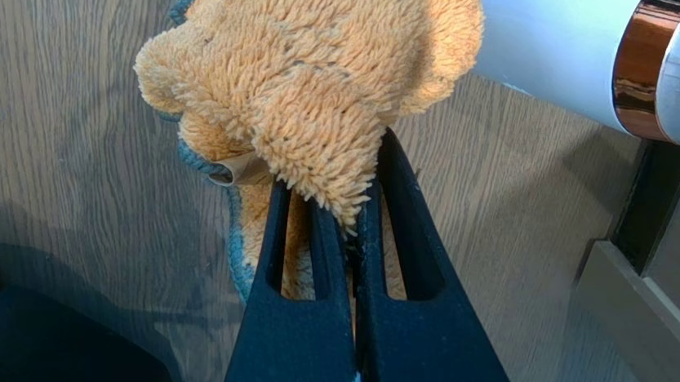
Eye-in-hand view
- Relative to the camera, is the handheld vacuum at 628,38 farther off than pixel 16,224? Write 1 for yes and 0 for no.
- 0
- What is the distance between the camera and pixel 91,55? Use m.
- 0.380 meters.
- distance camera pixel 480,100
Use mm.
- 423 millimeters.
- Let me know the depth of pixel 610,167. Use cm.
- 45.1 centimeters.
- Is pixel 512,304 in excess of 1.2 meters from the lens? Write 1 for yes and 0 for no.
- 0
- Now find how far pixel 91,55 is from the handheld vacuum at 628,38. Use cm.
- 35.3 centimeters.
